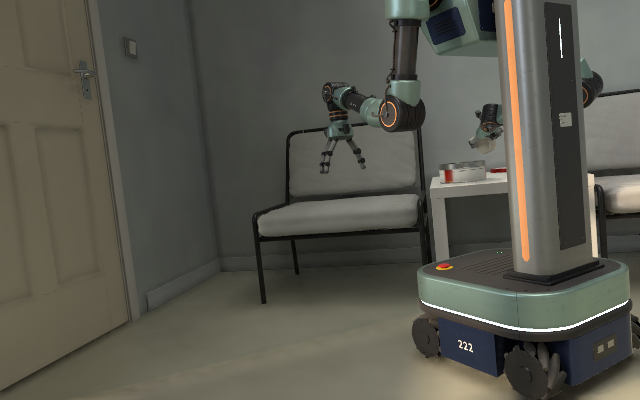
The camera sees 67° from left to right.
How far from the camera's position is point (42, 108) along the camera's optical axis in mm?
1681

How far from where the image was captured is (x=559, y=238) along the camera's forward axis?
113.3 centimetres

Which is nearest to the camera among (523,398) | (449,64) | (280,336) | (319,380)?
(523,398)

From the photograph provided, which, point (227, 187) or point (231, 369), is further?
point (227, 187)

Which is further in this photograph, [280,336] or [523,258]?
[280,336]

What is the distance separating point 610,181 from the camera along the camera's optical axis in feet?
6.113

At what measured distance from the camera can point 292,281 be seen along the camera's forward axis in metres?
2.448

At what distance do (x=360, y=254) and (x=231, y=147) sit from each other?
959 millimetres

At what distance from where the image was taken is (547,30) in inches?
43.19

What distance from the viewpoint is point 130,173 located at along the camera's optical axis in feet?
6.968

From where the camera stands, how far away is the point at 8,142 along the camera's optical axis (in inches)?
60.89

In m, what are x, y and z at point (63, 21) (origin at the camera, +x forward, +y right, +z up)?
(1.827, -0.975, 0.679)

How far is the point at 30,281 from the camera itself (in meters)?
1.583

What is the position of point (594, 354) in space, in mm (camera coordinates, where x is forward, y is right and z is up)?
(1102, 630, -354)

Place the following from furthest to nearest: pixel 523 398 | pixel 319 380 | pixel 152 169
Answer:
1. pixel 152 169
2. pixel 319 380
3. pixel 523 398

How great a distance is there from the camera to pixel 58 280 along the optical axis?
1703 millimetres

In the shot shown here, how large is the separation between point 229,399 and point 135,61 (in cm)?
163.9

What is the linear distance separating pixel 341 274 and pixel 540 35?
5.376 ft

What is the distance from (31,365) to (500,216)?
6.935 feet

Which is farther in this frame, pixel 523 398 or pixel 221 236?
pixel 221 236

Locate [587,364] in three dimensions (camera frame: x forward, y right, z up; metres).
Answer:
(1.090, 0.607, -0.373)

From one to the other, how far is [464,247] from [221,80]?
1631mm

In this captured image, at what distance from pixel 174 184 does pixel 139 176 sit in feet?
0.955
